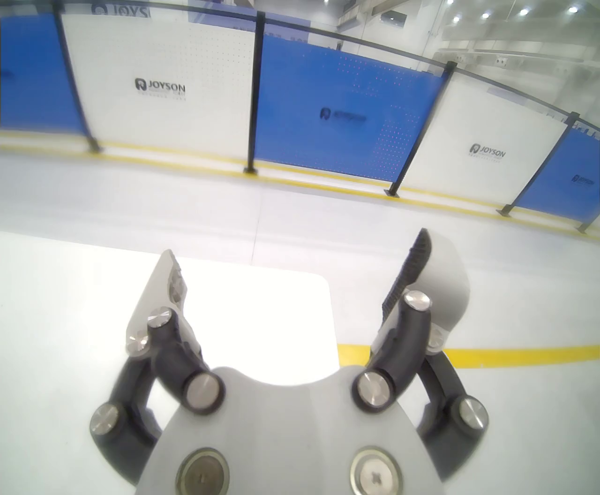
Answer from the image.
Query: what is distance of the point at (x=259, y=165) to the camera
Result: Approx. 2.10 m
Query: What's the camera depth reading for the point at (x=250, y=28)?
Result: Approx. 1.47 m
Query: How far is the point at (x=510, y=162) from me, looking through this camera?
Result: Approx. 2.09 m
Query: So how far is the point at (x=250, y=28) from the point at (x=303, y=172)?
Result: Approx. 1.12 m
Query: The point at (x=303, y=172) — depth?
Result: Approx. 2.14 m
